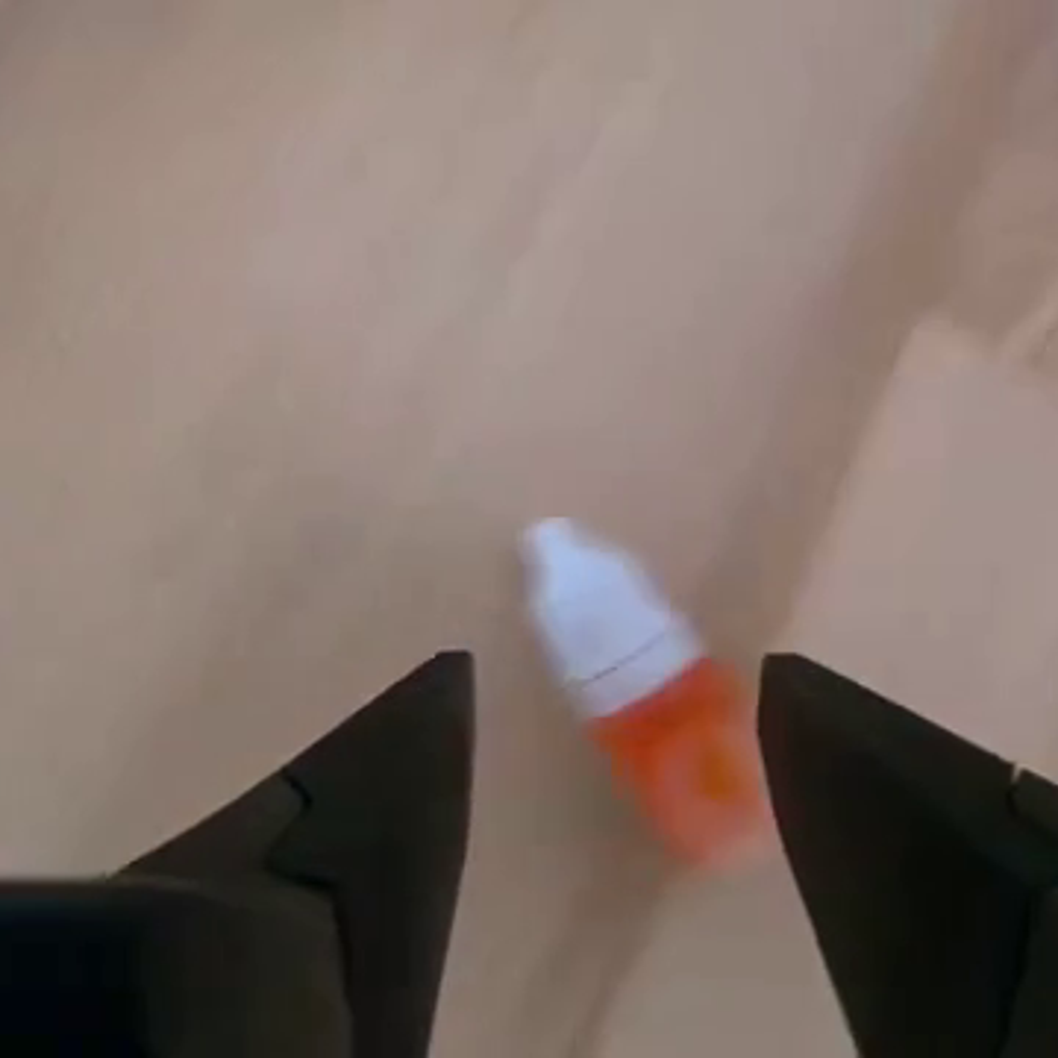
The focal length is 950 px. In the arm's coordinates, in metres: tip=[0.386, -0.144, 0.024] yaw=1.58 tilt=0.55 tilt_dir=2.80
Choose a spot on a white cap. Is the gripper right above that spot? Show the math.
White cap: pixel (606, 615)
Spot straight below the gripper: (586, 702)
Error right in the picture ≈ 0.003 m
Error up in the picture ≈ 0.012 m
Picture right, in the arm's axes = (cos(yaw), sin(yaw)) = (cos(1.58), sin(1.58)) = (-0.009, 1.000)
Picture up, in the arm's axes = (-sin(yaw), cos(yaw)) = (-1.000, -0.009)
Move = error right * picture right + error up * picture up = 0.003 * (-0.009, 1.000) + 0.012 * (-1.000, -0.009) = (-0.012, 0.003) m
Target = tip + move = (0.386, -0.144) + (-0.012, 0.003) = (0.374, -0.141) m
Distance to move = sqrt((-0.012)^2 + 0.003^2) = 0.012 m
Lined up (within 0.02 m)? 0.012 < 0.02, so yes
